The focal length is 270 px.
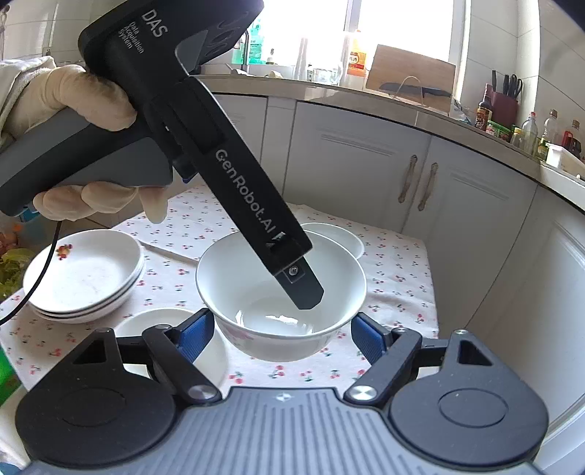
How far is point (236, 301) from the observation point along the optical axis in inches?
6.48

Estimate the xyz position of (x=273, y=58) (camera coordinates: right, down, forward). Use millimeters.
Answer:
(-58, -954, 1098)

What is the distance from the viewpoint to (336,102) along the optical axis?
24.21 inches

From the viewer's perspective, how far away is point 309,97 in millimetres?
633

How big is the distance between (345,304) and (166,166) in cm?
12.2

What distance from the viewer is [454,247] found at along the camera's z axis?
71.4cm

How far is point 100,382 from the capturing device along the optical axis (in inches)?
2.02

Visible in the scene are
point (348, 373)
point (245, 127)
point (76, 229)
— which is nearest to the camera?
point (348, 373)

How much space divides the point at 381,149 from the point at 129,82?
0.707 metres

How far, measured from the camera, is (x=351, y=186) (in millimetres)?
753

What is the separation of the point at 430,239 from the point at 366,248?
1.217ft

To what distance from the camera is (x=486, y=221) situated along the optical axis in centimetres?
63.7

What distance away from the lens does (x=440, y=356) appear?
8.3 cm

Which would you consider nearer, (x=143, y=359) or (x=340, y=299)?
(x=143, y=359)

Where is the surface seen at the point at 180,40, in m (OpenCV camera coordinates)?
(-0.042, -0.085, 0.078)

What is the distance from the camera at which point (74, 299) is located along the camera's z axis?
26.9 centimetres

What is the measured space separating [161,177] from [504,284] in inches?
36.27

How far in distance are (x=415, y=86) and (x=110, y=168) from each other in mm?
1130

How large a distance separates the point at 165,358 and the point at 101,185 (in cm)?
9.6

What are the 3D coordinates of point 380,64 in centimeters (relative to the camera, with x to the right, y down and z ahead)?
(39.6, -77.0, 87.9)

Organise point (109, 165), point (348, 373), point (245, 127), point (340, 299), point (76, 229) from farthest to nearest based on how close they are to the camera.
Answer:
1. point (76, 229)
2. point (245, 127)
3. point (348, 373)
4. point (340, 299)
5. point (109, 165)

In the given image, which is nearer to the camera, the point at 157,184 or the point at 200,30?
the point at 200,30
